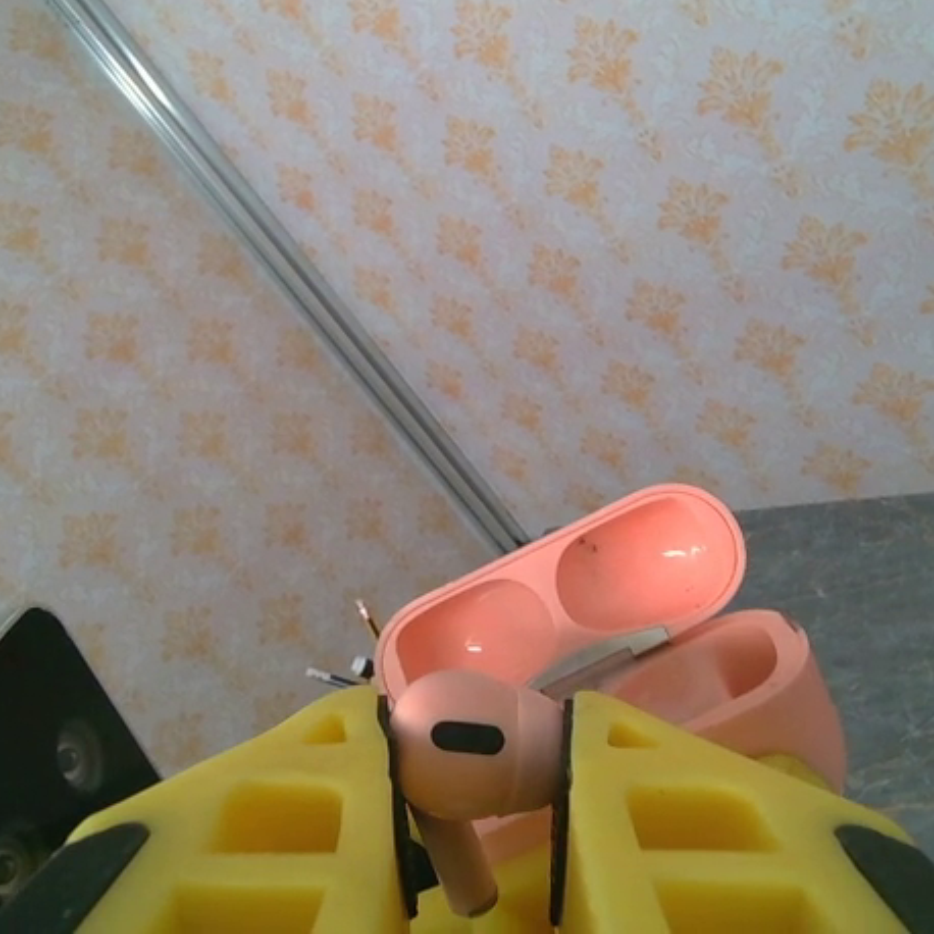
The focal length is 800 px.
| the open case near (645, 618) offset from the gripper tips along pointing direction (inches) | 1.3 |
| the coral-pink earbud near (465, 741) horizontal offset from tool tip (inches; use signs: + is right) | -0.1 |
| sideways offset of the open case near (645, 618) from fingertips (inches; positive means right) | 1.0 |
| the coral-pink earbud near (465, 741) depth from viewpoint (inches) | 3.2 |
